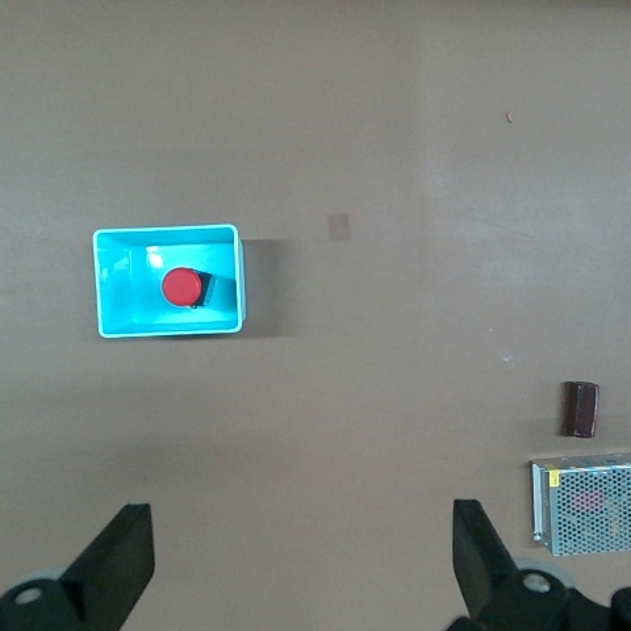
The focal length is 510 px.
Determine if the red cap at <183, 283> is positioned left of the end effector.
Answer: Yes.
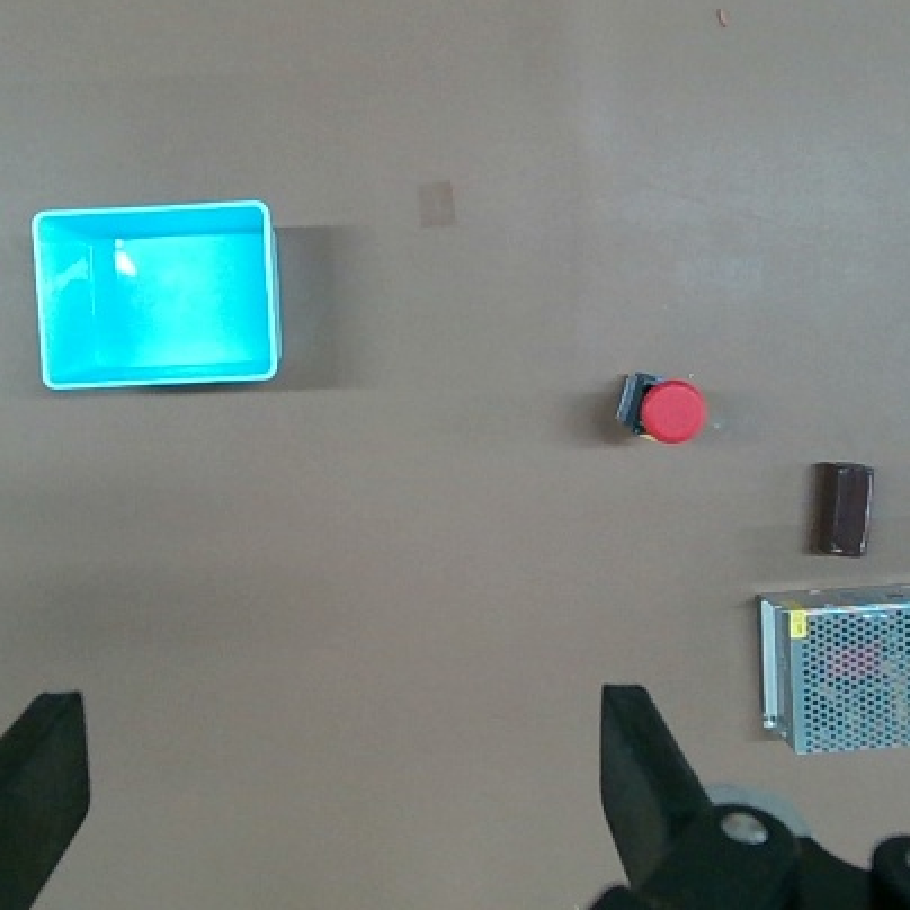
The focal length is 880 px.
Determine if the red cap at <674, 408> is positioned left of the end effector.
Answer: No.
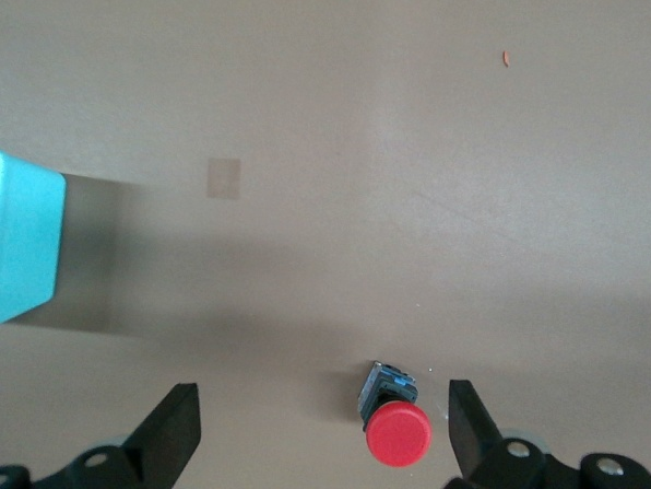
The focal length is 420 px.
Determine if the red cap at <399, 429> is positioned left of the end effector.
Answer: No.
